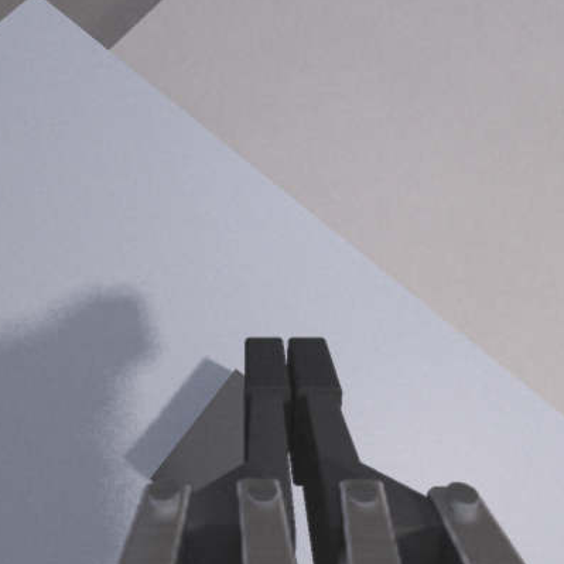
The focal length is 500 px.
Compute the depth of the block in camera coordinates. Round it. Don't use digits. eight inches
Compute the depth of the point at (82, 294) in camera coordinates. Round it. Don't use digits. ten inches
how much do we shift the wrist sideways to center the fingers on the block
Round it. Don't use digits. left one inch
pointing line of jaws within 2 inches of the point at (82, 294) no
